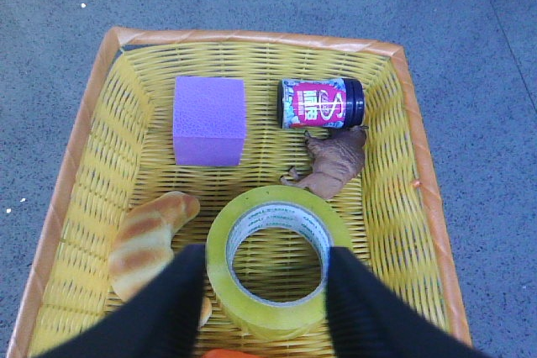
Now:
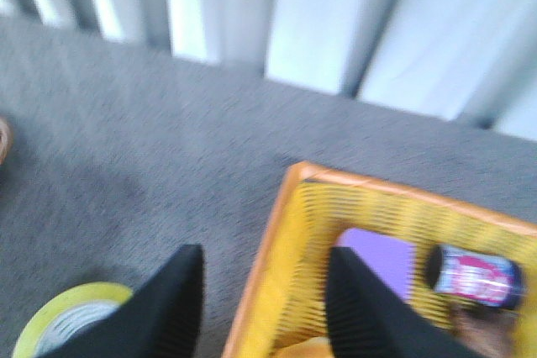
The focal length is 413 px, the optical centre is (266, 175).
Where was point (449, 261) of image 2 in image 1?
[286, 92]
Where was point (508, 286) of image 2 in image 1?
[342, 103]
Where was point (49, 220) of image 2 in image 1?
out of view
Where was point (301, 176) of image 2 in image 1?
[117, 45]
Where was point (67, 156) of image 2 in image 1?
out of view
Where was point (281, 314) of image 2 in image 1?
[133, 185]
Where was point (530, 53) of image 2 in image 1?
out of view
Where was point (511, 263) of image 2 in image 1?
[343, 79]
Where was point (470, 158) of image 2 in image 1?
[313, 7]
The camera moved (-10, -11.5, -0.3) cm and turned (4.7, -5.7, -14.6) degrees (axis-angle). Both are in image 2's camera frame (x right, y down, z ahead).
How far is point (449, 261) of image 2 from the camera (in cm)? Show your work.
Match in image 1: (286, 92)
Lens distortion: small
Corrected for the turn = (286, 92) rotated by (-4.7, 5.7, 14.6) degrees = (343, 139)
Disparity in y = 139 - 261 = -122 px
Pixels from centre = 139 - 175 = -36 px
Depth = (focal length * move down - pixels from centre * move ahead) / disparity = (413 * (-11.5) - (-36) * (-0.3)) / (-122) = (-4749.5 - 10.8) / (-122) = -4760.3 / (-122) = 39.0 cm
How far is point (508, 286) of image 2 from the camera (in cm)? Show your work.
Match in image 1: (342, 103)
Lens distortion: small
Corrected for the turn = (342, 103) rotated by (-4.7, 5.7, 14.6) degrees = (396, 163)
Disparity in y = 163 - 286 = -123 px
Pixels from centre = 163 - 175 = -12 px
Depth = (focal length * move down - pixels from centre * move ahead) / disparity = (413 * (-11.5) - (-12) * (-0.3)) / (-123) = (-4749.5 - 3.6) / (-123) = -4753.1 / (-123) = 38.6 cm
